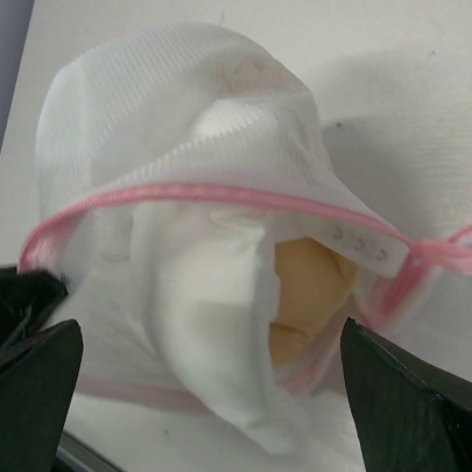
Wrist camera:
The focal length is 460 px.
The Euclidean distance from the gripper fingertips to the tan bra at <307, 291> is 10.5 centimeters.
